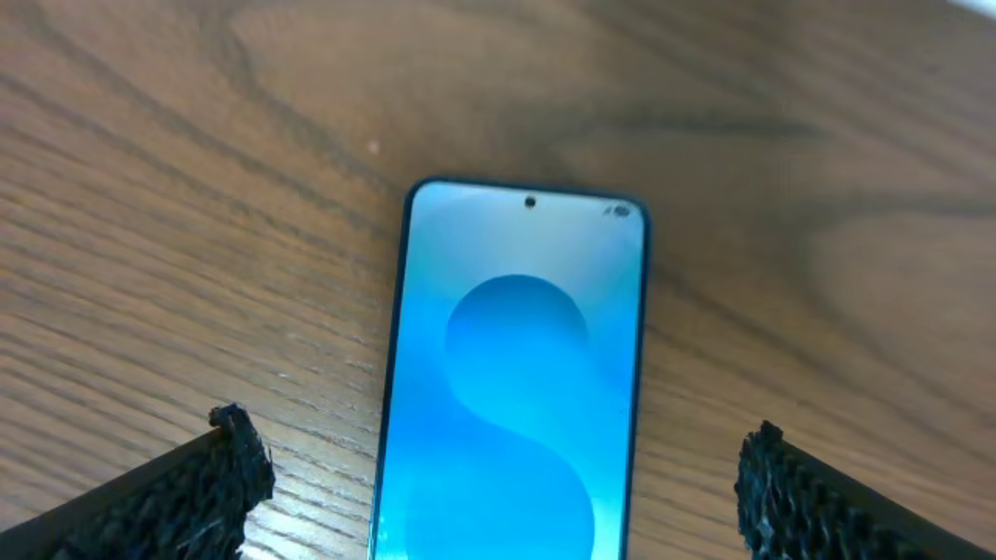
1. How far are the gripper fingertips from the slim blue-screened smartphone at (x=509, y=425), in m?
0.052
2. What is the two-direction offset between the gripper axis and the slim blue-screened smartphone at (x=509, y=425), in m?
right by 0.003, down by 0.030
